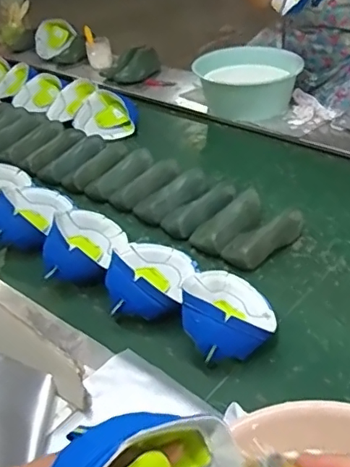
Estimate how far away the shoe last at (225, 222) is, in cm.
107.0
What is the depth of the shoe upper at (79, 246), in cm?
98.5
